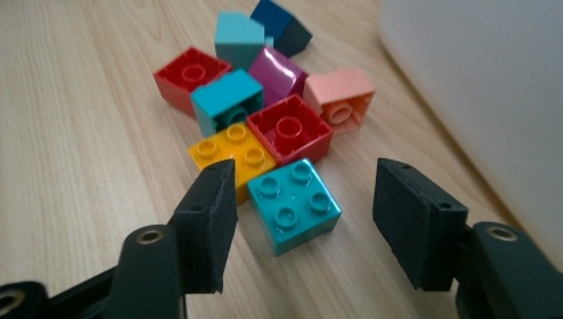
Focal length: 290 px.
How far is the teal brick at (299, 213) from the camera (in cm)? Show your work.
Physical size ≈ 3.4 cm
Edges: (277, 168), (311, 238)
Apparent size = √((311 - 277)² + (238 - 168)²) = 78 px
Depth = focal length · physical size / apparent size = 290 · 3.4 / 78 = 12.6 cm
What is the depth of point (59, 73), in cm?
18.9
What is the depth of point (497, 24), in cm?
11.8
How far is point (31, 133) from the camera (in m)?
0.162
